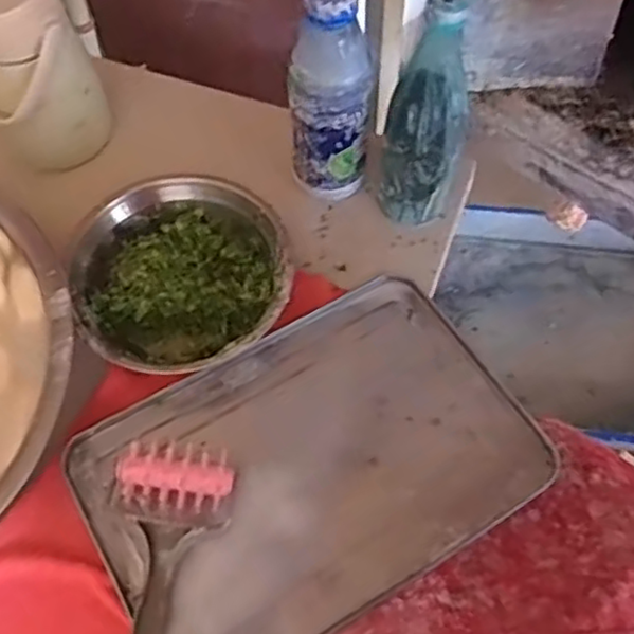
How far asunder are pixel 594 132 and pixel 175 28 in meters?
1.058

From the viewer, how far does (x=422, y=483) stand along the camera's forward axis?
0.565m

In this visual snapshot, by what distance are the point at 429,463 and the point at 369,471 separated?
0.049 meters

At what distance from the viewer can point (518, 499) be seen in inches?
21.63

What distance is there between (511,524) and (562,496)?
0.049 m

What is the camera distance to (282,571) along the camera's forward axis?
54.3 centimetres

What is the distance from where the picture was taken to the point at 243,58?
4.745 feet

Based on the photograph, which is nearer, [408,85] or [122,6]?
[408,85]

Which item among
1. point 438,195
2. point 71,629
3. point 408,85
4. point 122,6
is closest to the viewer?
point 71,629

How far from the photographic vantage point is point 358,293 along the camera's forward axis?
64.7 cm

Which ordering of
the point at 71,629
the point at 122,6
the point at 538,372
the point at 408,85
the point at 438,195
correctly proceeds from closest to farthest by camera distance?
the point at 71,629
the point at 408,85
the point at 438,195
the point at 538,372
the point at 122,6

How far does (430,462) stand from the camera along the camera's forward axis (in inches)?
22.63

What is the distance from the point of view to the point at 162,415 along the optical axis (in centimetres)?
59.1

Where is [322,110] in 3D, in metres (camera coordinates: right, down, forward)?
(0.004, -0.171, 0.602)

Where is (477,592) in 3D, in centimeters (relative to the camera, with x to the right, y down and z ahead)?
(12.9, 22.1, 56.6)

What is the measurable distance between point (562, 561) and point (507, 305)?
47.3 centimetres

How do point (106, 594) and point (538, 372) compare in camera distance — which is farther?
point (538, 372)

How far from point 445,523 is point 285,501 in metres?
0.126

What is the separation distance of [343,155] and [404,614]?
1.294ft

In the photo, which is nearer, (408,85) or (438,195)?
(408,85)

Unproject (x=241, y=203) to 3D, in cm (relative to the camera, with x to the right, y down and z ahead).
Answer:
(-6.5, -9.8, 62.2)

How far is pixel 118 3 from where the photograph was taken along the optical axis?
1.448m

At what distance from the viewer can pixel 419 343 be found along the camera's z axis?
0.628 meters
